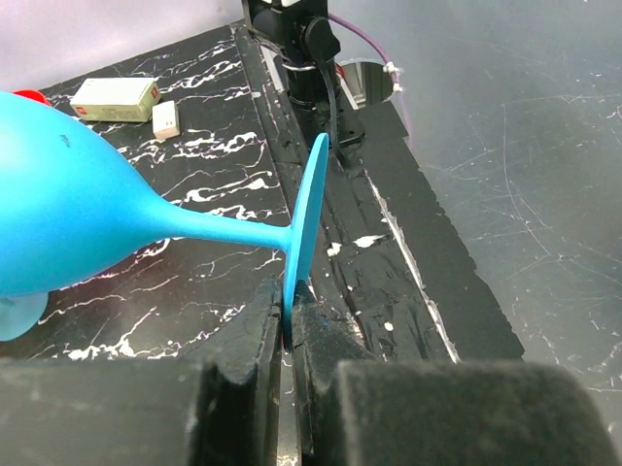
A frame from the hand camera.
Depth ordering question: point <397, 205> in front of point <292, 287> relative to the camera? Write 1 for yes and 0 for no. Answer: 0
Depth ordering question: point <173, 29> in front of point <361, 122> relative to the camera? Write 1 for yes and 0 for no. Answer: 0
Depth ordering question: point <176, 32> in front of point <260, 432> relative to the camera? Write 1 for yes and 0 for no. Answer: 0
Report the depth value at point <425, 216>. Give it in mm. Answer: About 424 millimeters.
